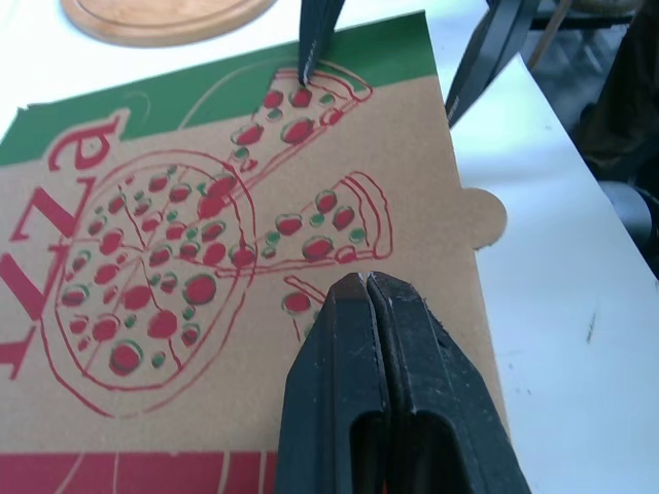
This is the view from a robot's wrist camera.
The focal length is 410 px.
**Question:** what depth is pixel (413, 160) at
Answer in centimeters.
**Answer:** Around 12.6 centimeters.

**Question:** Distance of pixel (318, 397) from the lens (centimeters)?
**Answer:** Around 6.2 centimeters.

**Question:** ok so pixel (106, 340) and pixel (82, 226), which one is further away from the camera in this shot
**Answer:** Pixel (82, 226).

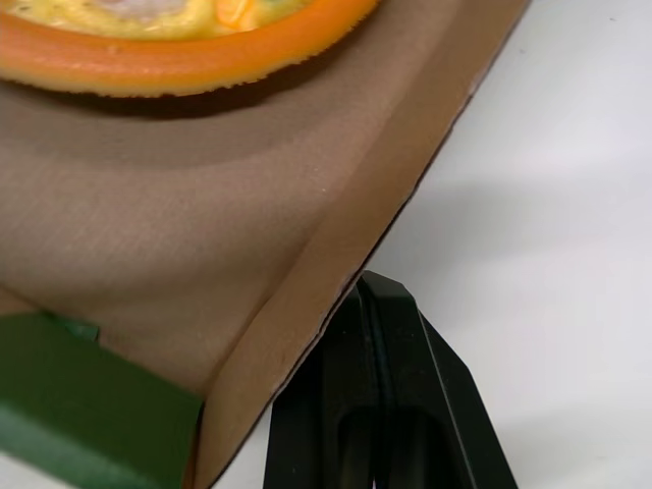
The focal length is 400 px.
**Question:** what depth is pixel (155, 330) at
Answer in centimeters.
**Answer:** Around 9.5 centimeters.

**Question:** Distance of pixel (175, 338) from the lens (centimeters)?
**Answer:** Around 9.6 centimeters.

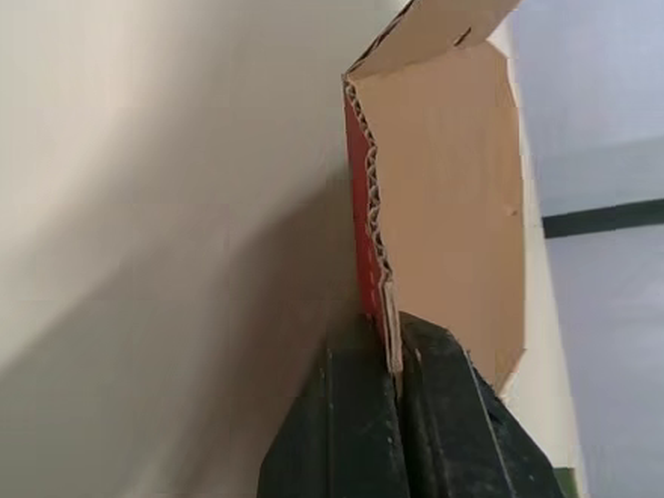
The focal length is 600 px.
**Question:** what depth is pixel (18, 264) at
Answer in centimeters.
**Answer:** Around 8.6 centimeters.

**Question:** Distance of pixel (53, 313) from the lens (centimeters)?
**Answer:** Around 8.9 centimeters.

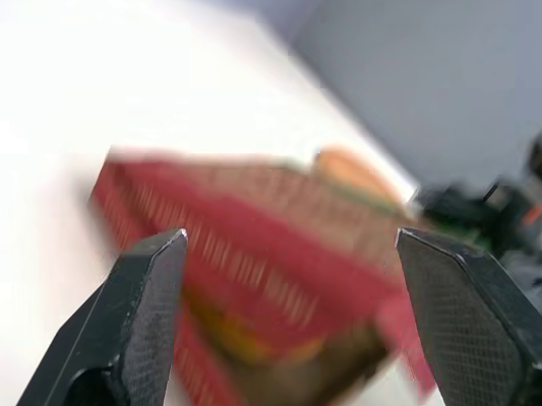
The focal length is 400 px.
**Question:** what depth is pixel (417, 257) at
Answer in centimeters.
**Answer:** Around 9.4 centimeters.

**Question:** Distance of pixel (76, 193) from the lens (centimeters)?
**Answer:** Around 29.7 centimeters.

